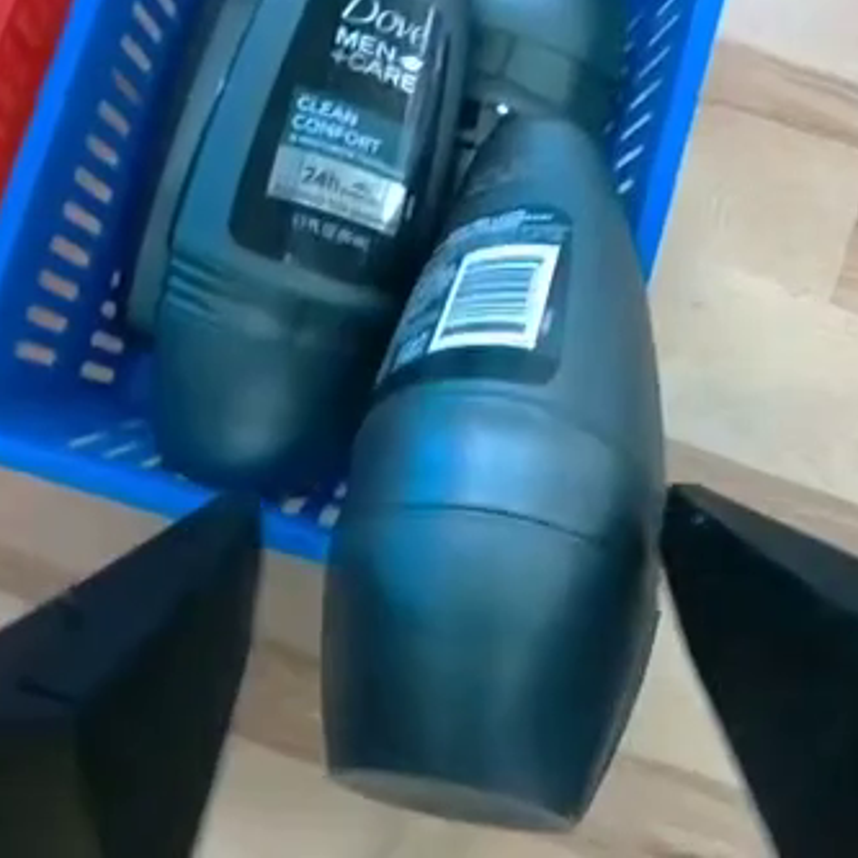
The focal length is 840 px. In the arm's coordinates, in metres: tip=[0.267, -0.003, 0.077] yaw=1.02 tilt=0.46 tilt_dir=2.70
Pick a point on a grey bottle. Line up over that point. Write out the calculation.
Grey bottle: at (495, 449)
Where the gripper would land: (480, 537)
Error right in the picture ≈ 0.000 m
Error up in the picture ≈ 0.011 m
Picture right, in the arm's axes = (cos(yaw), sin(yaw)) = (cos(1.02), sin(1.02)) = (0.523, 0.852)
Picture up, in the arm's axes = (-sin(yaw), cos(yaw)) = (-0.852, 0.523)
Move = error right · picture right + error up · picture up = 0.000 · (0.523, 0.852) + 0.011 · (-0.852, 0.523) = (-0.009, 0.006) m
Target = tip + move = (0.267, -0.003) + (-0.009, 0.006) = (0.258, 0.003) m
Length of the move = √((-0.009)² + 0.006²) = 0.011 m
Already lined up (within 0.02 m)? 0.011 < 0.02, so yes
